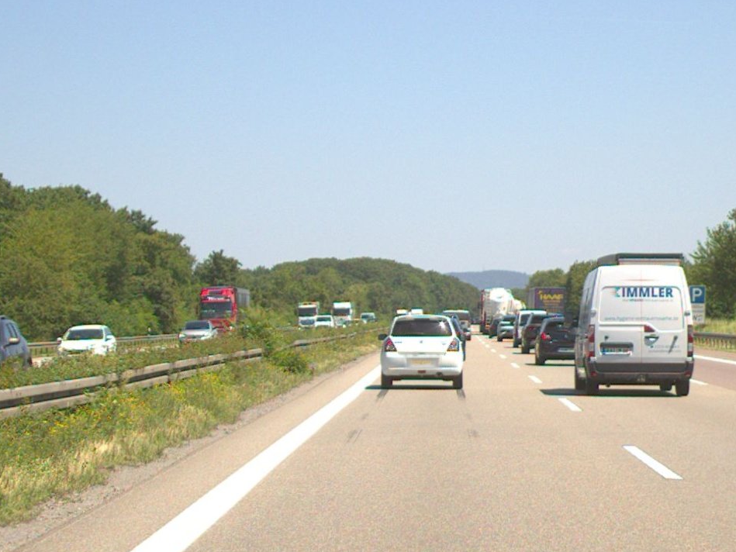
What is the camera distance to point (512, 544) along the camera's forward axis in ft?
57.5

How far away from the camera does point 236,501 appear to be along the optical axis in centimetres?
2108

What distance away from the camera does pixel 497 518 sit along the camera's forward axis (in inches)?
768

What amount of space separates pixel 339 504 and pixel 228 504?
2.89ft

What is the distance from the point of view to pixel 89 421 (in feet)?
88.5

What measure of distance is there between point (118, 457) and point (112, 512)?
6.11 m

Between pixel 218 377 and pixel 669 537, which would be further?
pixel 218 377

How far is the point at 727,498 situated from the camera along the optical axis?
2179 centimetres

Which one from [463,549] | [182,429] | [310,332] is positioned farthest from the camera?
[310,332]

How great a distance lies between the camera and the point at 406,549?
1707 centimetres

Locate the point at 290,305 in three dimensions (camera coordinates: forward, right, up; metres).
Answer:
(63.04, -1.83, -0.71)

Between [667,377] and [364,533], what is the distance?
1213 inches

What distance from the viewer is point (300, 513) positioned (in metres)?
20.1

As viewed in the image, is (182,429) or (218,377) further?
(218,377)

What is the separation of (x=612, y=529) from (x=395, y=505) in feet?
8.99

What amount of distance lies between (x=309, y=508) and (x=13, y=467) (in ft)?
11.9

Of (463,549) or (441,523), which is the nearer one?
(463,549)

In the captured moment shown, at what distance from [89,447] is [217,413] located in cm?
1052

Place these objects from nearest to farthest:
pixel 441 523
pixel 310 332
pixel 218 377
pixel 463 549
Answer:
pixel 463 549
pixel 441 523
pixel 218 377
pixel 310 332

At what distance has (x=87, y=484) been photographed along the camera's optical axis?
75.9 ft

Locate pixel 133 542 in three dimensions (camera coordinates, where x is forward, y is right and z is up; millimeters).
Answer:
(17600, -1545, -1750)

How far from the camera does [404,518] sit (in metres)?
19.4

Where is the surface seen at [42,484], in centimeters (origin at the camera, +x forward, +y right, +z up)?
(2153, -262, -168)
